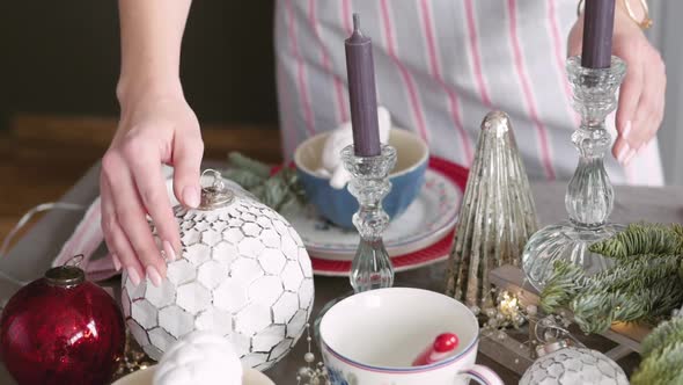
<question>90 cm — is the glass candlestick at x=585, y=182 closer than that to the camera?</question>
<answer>no</answer>
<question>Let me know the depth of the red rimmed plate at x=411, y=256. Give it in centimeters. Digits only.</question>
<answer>145</answer>
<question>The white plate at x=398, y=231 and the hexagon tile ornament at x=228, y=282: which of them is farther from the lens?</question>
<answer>white plate</answer>
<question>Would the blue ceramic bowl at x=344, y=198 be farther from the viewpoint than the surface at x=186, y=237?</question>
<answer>yes</answer>
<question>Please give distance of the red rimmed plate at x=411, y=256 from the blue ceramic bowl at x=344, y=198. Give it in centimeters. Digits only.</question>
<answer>9</answer>
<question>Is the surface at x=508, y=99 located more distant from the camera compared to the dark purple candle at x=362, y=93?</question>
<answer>yes</answer>
